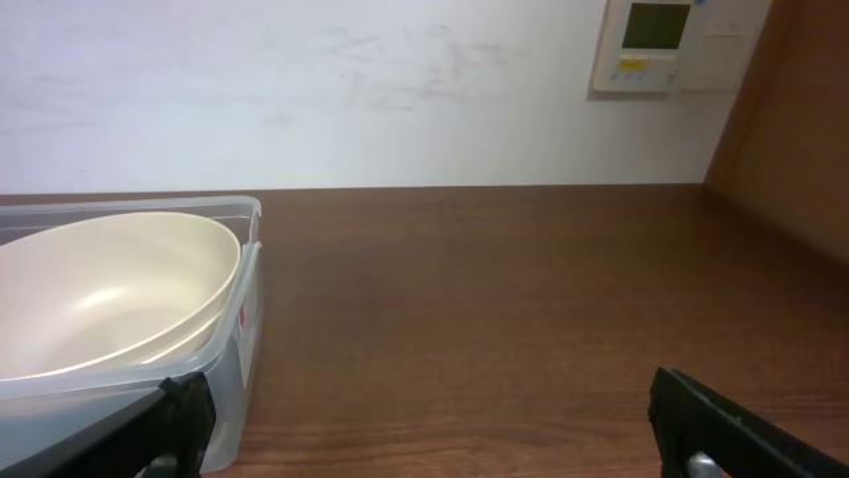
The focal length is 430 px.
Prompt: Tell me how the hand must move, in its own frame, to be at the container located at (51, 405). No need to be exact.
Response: 16 cm left, then 7 cm down, then 6 cm forward

